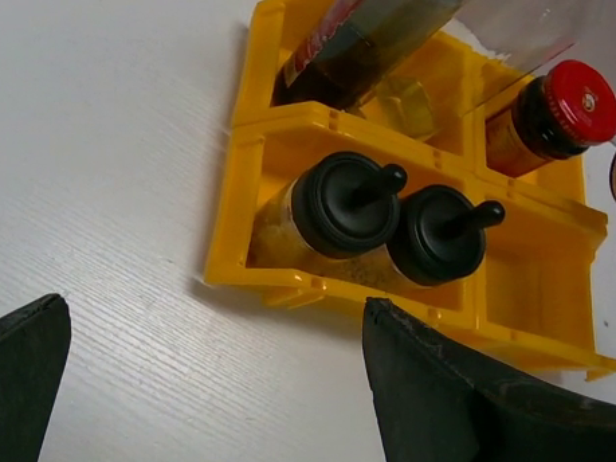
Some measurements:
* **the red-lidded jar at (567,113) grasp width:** 6 centimetres
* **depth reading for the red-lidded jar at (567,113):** 36 centimetres
